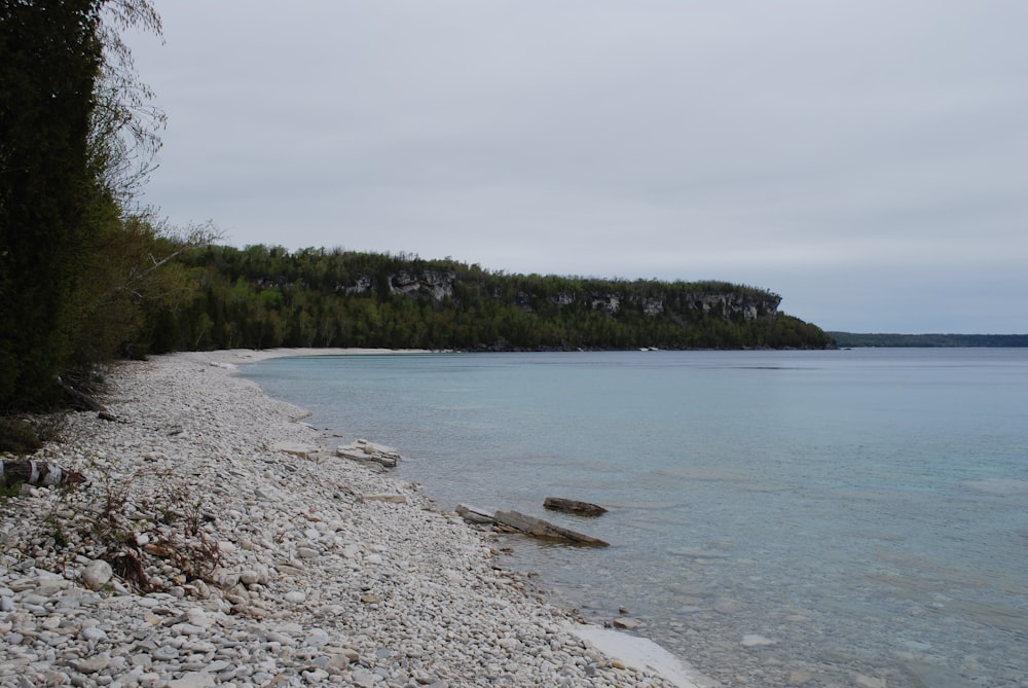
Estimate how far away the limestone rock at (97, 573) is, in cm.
635.2
